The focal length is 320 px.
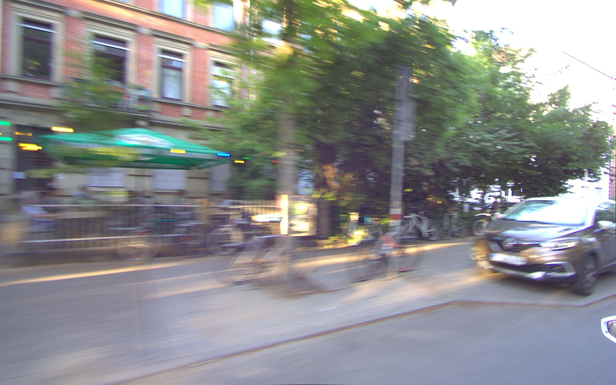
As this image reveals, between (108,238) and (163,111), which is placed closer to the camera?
(108,238)

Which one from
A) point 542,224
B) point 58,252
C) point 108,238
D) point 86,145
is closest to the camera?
point 542,224

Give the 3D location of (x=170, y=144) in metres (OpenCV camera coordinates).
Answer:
(-3.69, -1.28, 8.32)

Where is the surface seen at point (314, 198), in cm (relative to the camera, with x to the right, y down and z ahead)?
(12, 10, 905)

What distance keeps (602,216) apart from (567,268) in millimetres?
2012

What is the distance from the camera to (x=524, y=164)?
14.6 metres

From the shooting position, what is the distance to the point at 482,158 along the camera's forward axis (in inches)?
474

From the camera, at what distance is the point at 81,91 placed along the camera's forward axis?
577 cm

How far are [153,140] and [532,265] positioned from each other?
8.64 m

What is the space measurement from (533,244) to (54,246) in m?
8.91

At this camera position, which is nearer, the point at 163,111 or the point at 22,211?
the point at 22,211

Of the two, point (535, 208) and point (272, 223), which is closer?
point (535, 208)

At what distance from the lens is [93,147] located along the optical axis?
630cm

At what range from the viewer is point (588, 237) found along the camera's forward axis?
208 inches

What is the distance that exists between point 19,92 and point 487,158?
16480 millimetres

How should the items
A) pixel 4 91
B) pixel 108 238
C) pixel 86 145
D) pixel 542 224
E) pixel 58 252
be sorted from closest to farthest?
pixel 542 224, pixel 58 252, pixel 86 145, pixel 108 238, pixel 4 91

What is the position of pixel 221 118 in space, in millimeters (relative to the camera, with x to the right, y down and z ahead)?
(-3349, -2778, 11904)

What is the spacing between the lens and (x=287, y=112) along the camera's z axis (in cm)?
509

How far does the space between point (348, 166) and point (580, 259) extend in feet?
17.0

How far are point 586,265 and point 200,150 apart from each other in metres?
8.46

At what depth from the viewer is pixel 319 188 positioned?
9.55 meters

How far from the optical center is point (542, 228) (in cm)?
527

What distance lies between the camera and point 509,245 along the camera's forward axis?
5.40 meters
